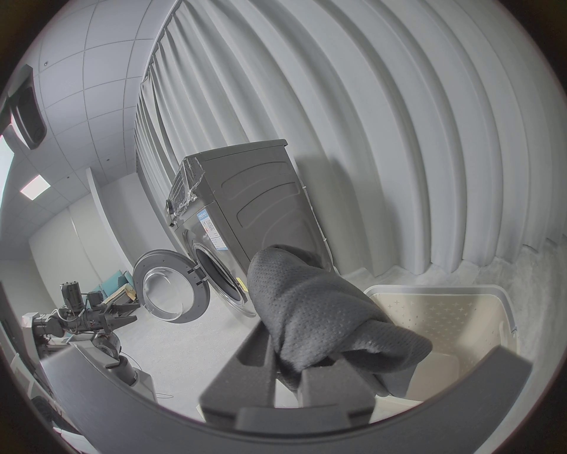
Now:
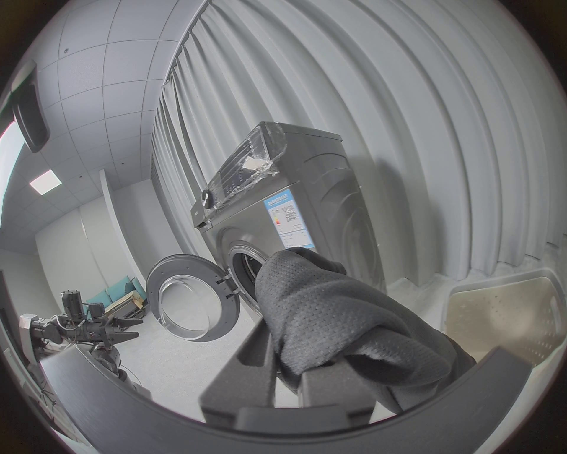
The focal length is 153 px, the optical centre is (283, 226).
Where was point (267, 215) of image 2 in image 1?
[201, 224]
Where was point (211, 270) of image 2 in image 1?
[182, 262]
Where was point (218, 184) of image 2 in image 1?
[174, 196]
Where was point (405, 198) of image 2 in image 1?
[355, 195]
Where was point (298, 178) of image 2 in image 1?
[213, 199]
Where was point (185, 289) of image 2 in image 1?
[163, 279]
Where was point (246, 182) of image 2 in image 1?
[184, 200]
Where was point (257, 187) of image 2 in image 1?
[190, 205]
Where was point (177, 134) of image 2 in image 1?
[156, 131]
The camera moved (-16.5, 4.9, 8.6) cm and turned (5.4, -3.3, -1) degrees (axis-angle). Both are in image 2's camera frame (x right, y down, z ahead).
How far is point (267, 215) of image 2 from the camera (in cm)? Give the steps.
Match in image 1: (201, 224)
Lens distortion: too large to triangulate
Depth ~ 30.5 cm
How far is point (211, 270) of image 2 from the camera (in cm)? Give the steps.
Match in image 1: (182, 262)
Lens distortion: too large to triangulate
Depth ~ 59.0 cm
